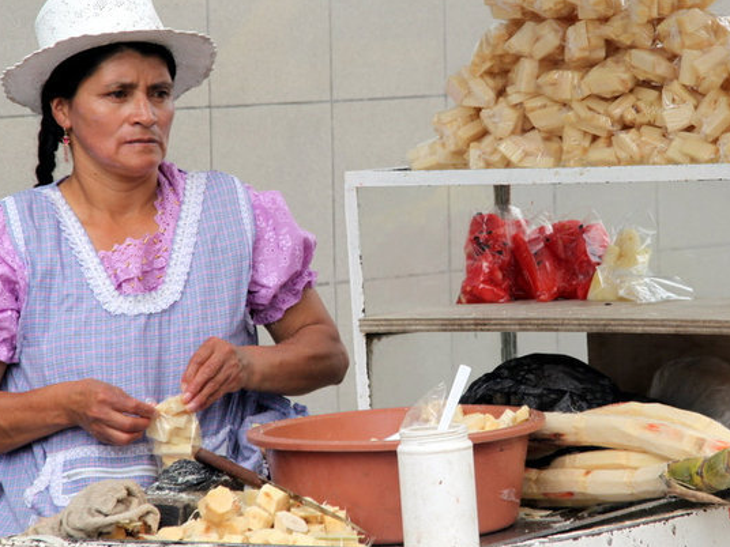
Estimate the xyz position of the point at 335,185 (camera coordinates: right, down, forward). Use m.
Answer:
(-0.10, -0.29, 9.35)

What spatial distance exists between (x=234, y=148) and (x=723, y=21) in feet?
12.1

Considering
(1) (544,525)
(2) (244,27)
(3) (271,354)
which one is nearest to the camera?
(1) (544,525)

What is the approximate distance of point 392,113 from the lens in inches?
377

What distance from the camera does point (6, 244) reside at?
4.79 metres

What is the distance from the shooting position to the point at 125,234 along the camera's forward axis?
4994 millimetres

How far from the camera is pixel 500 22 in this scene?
224 inches

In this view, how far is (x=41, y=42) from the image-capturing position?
4976 mm

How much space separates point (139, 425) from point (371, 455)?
748 mm

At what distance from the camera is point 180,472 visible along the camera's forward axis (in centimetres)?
433

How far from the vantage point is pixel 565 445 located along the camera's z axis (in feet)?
14.6

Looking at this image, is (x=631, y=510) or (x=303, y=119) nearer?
(x=631, y=510)

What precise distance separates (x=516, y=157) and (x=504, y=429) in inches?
57.9

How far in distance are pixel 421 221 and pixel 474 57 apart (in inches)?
151

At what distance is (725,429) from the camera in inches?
171

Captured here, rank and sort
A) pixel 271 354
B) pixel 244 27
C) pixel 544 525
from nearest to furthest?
pixel 544 525 → pixel 271 354 → pixel 244 27

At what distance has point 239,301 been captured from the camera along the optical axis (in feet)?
16.5

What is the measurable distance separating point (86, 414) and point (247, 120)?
4397 mm

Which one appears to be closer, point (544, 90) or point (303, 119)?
point (544, 90)

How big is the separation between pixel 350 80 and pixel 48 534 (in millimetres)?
5442

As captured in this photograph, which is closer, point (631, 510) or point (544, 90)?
point (631, 510)

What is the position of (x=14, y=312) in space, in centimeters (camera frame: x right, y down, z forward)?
(-58, 6, 474)

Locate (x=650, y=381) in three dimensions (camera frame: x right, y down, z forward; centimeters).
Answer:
(57, 22, 575)
